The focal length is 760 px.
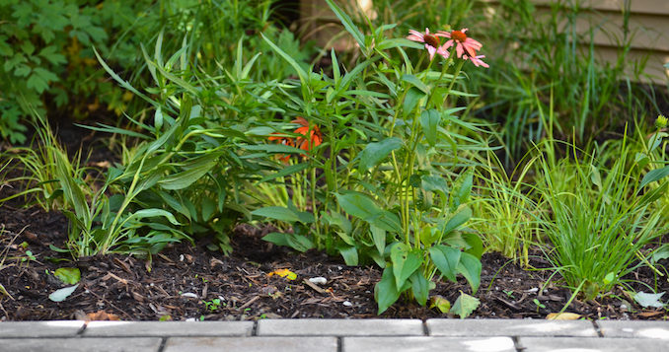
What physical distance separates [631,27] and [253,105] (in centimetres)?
303

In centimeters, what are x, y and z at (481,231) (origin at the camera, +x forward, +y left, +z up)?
(284, -55, -21)

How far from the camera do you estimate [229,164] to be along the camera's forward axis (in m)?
2.68

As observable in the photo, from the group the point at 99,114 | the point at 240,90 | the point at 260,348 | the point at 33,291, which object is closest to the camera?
the point at 260,348

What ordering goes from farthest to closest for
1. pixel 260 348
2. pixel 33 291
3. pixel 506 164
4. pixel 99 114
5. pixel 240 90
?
pixel 99 114 > pixel 506 164 > pixel 240 90 > pixel 33 291 > pixel 260 348

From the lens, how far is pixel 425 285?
2195 mm

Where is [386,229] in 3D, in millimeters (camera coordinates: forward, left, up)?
(2307, -157, -161)

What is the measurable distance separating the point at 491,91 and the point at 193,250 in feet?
7.38

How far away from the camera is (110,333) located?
2.02 meters

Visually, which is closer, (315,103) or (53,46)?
(315,103)

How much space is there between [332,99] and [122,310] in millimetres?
887

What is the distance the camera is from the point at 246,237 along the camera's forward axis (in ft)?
9.76

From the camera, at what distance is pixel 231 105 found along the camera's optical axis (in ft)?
8.62

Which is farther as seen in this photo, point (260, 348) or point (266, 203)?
point (266, 203)

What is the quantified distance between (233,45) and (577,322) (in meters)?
2.50

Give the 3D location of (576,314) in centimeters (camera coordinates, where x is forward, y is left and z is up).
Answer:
(229, -73, -41)

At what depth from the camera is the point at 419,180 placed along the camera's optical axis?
221 centimetres

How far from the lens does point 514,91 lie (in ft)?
13.8

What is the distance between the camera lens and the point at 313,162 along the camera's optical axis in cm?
258

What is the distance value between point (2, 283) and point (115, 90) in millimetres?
2084

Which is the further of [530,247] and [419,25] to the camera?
[419,25]

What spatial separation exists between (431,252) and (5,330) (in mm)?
1170

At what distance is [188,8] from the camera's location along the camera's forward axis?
4.01 metres
